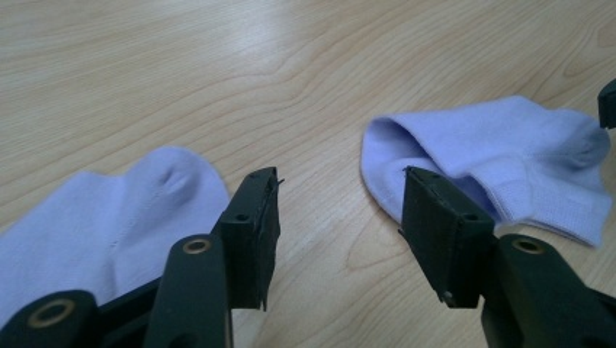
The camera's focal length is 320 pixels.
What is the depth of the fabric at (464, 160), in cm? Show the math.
True size ≈ 13.0 cm
Edges: (364, 148), (599, 176)
Size in pixels = √((599 − 364)² + (176 − 148)²) = 237 px
Depth = focal length × true size ÷ size in pixels = 320 × 13.0 ÷ 237 = 17.6 cm
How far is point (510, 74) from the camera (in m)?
0.216
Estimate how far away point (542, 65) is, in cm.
22.4
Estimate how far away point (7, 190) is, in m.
0.144
